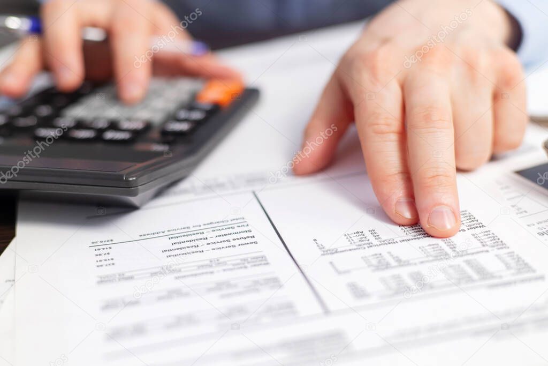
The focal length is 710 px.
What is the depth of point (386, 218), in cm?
25.9
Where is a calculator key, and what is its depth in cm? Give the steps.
Pixel: (178, 127)
Edge pixels: (162, 129), (195, 126)
Size in pixels = √((195 − 162)² + (129 − 126)²) = 33 px
Physical size ≈ 1.4 cm
Distance = focal length × physical size / size in pixels = 710 × 1.4 / 33 = 30.1 cm
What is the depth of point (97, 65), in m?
0.395
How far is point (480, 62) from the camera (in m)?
0.295
